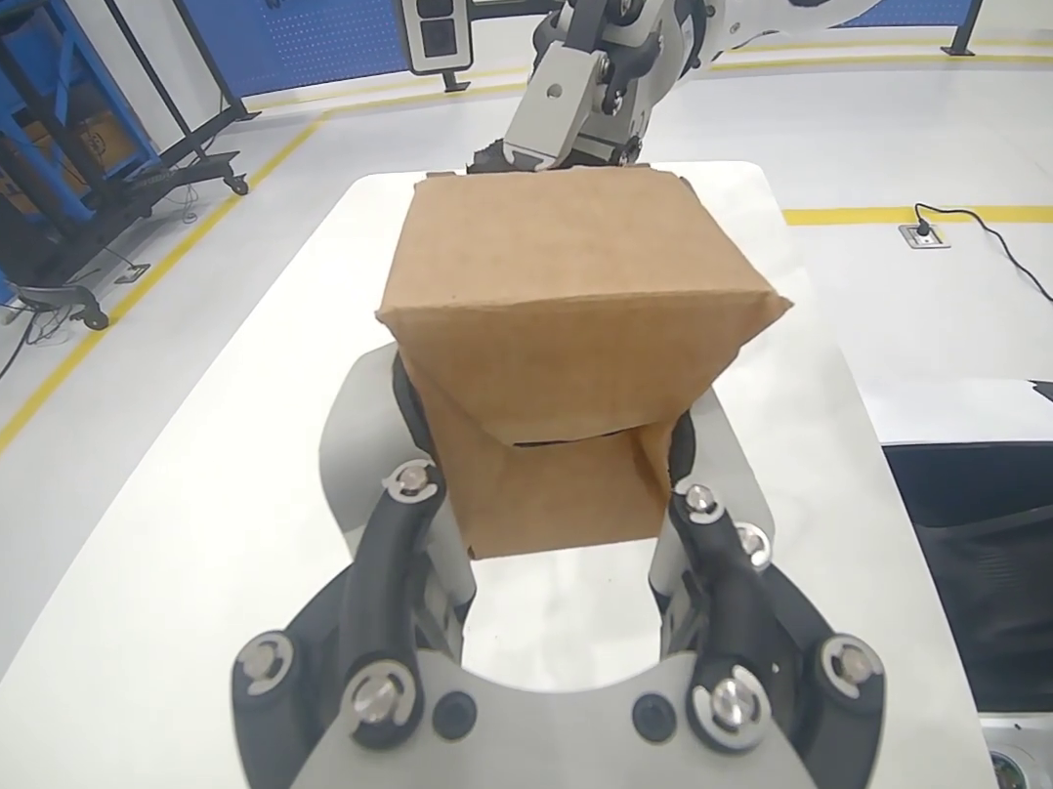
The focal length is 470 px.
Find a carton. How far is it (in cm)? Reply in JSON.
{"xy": [568, 274], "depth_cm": 8.9}
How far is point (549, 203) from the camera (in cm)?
11.3
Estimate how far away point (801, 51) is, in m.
2.597
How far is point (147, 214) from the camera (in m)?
2.047
